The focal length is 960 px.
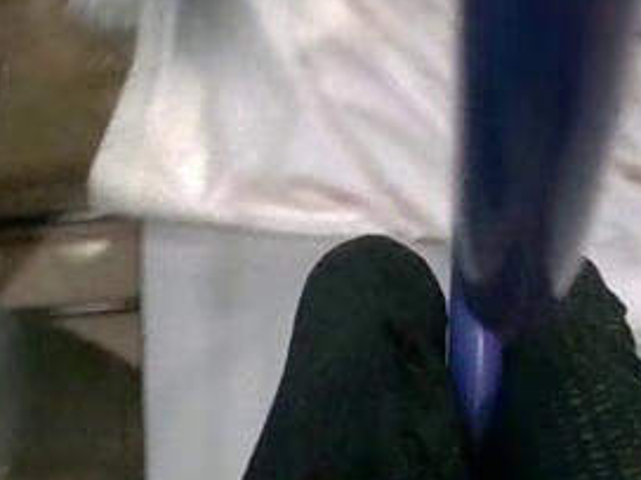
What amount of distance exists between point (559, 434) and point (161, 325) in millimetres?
242

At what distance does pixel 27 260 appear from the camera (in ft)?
3.642

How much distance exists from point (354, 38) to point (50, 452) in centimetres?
25.4

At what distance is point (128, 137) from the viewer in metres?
0.331

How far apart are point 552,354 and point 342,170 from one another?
266mm

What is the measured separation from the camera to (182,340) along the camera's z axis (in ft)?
0.963

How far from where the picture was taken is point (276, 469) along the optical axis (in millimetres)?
65

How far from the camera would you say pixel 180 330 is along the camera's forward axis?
0.296 meters

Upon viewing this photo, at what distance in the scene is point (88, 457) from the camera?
1.656 feet

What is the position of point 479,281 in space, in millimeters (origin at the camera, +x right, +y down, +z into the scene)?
(12, 3, 69)

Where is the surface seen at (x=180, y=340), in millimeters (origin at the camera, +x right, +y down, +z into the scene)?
(-42, 30, 294)

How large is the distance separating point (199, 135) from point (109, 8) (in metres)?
0.090

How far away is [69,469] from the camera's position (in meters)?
0.496

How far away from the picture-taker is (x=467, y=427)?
0.232 ft

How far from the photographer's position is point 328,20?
0.382 meters

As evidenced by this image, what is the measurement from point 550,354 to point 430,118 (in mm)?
283

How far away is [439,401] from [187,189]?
263 millimetres

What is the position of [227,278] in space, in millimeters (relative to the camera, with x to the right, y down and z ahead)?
(-29, 12, 307)
